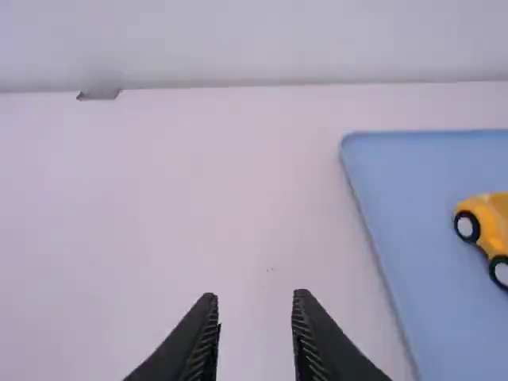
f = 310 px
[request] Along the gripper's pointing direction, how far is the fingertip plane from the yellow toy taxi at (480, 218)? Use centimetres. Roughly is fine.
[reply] In the gripper's forward direction, the gap from the tips to the yellow toy taxi at (480, 218) measures 16cm.
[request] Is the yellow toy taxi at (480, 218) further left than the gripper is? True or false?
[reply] False
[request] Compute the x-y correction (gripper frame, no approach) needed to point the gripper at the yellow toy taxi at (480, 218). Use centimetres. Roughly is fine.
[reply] To center the yellow toy taxi at (480, 218) on the tool axis, the gripper moves 19cm right and 6cm down.
